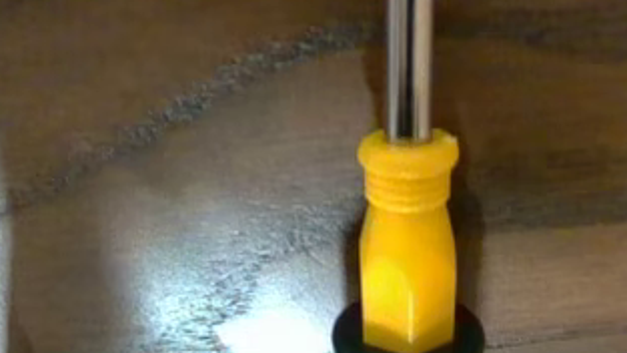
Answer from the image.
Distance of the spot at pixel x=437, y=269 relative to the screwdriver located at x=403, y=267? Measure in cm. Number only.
0.4
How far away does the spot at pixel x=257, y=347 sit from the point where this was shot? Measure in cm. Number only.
8.8
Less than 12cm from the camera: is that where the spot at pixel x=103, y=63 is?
yes
